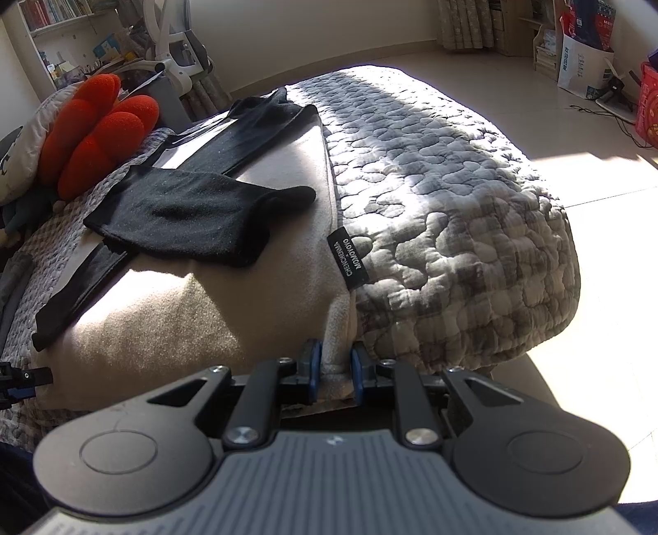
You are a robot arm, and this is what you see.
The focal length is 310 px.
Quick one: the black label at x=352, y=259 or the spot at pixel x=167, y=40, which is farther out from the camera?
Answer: spot at pixel x=167, y=40
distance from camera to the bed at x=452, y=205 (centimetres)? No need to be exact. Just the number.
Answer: 18
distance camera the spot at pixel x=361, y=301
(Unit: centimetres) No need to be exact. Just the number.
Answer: 16
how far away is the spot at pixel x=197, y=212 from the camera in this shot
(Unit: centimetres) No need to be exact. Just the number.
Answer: 24
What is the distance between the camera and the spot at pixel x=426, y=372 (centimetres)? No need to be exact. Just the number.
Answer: 16
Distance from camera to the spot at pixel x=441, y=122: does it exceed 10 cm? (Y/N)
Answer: Y.
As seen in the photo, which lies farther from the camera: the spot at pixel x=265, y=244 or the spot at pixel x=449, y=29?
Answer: spot at pixel x=449, y=29
